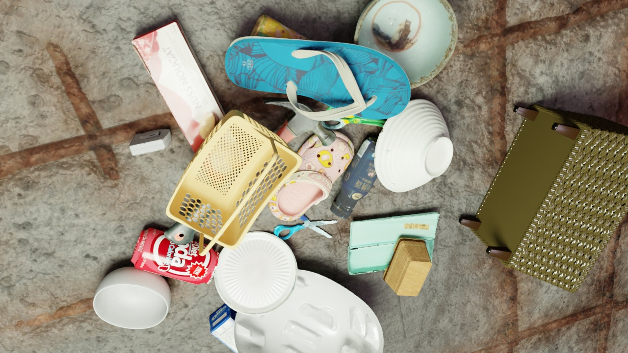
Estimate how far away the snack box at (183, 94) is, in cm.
73.5
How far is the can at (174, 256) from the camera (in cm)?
82.1
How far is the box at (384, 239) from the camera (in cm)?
93.2
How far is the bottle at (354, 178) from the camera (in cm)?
84.0
